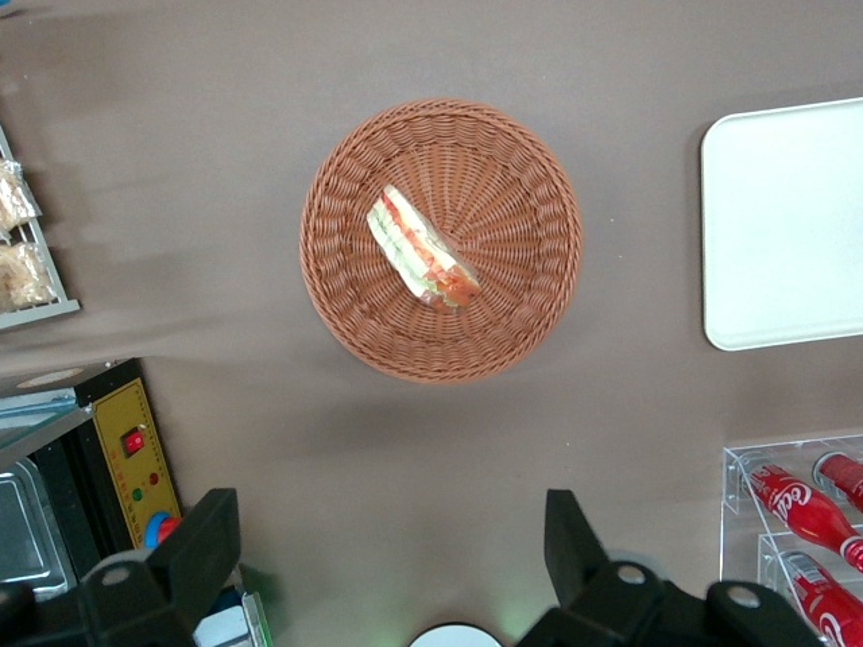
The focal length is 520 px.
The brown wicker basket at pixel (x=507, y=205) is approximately 29.1 cm in width.
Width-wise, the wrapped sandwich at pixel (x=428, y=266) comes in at 5.4 cm.
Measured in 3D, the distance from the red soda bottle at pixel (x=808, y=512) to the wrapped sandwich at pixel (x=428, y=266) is 47.2 cm.
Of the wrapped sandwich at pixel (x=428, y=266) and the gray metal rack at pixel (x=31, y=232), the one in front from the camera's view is the wrapped sandwich.
